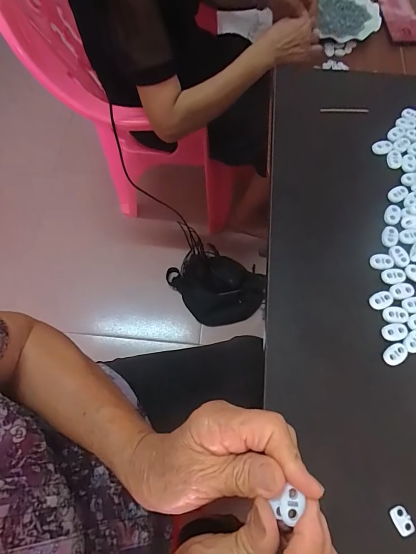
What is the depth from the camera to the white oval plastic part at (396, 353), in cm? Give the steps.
Opposite edges: (382, 354), (408, 354)
Actual size parallel to the image plane: about 2.2 cm
Apparent size = 408 - 382 = 26 px
Focal length: about 350 px
Depth = focal length * actual size / apparent size = 350 * 2.2 / 26 = 29.6 cm
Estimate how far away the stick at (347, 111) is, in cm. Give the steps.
Opposite edges: (319, 110), (369, 110)
Actual size parallel to the image plane: about 5.9 cm
Apparent size = 369 - 319 = 50 px
Depth = focal length * actual size / apparent size = 350 * 5.9 / 50 = 41.3 cm
